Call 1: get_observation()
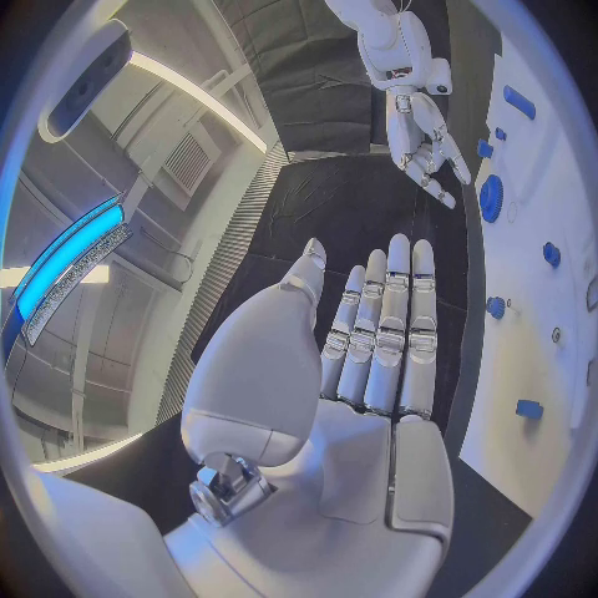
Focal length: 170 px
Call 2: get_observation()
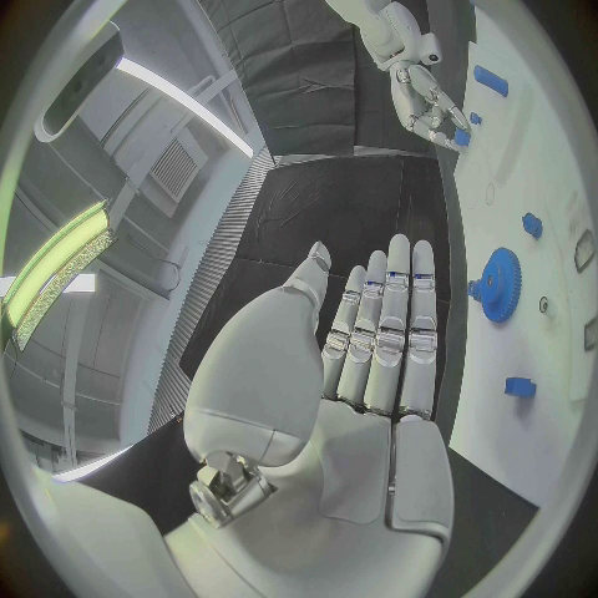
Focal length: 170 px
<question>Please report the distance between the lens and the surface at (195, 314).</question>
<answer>1.2 meters</answer>
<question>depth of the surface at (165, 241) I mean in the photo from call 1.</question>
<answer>1.5 meters</answer>
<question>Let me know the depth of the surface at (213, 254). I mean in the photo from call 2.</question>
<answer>1.3 meters</answer>
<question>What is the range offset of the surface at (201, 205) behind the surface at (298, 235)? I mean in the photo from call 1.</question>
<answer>0.6 meters</answer>
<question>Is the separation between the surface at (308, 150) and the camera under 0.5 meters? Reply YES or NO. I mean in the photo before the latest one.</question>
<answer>NO</answer>
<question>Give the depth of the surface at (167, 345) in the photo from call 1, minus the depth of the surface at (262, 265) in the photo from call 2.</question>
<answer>0.3 meters</answer>
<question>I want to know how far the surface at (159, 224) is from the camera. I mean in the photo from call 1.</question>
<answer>1.4 meters</answer>
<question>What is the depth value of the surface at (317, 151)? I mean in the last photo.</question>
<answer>1.1 meters</answer>
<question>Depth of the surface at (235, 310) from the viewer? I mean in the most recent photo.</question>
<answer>1.0 meters</answer>
